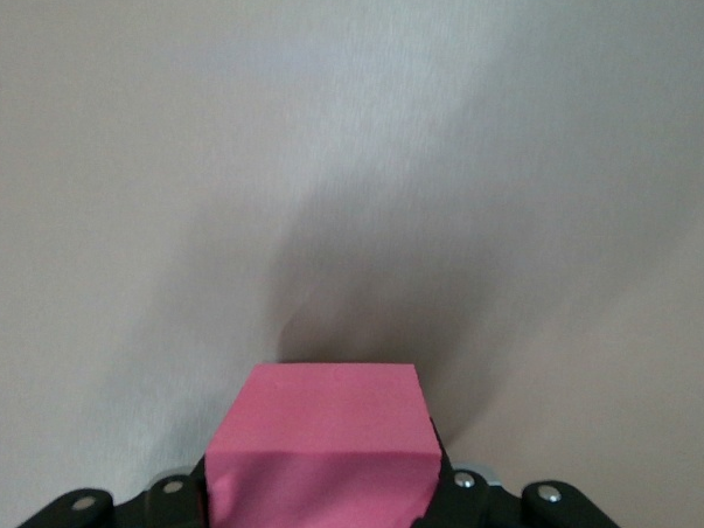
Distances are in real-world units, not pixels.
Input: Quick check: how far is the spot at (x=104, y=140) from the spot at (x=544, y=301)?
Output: 0.179 metres.
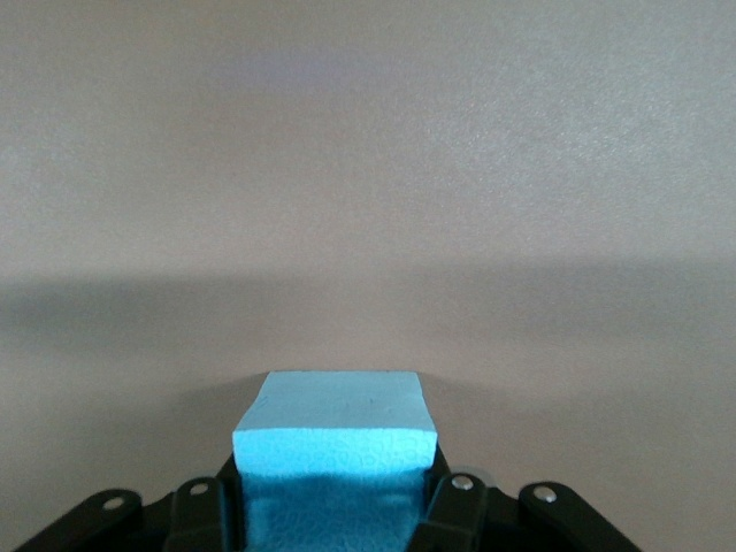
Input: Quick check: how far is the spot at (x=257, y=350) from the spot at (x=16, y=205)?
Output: 0.109 metres.
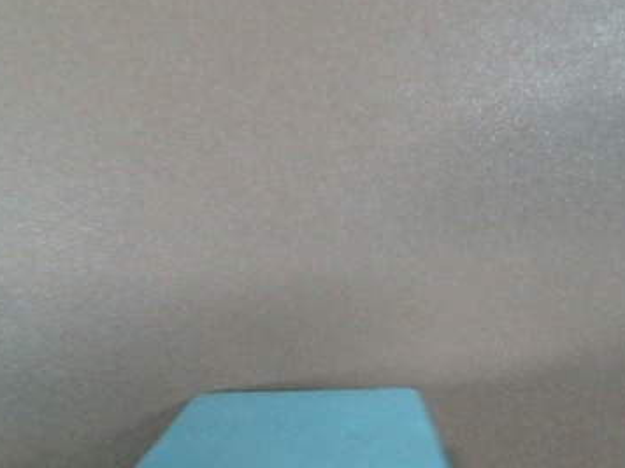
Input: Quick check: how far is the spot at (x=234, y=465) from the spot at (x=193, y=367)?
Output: 0.056 metres.
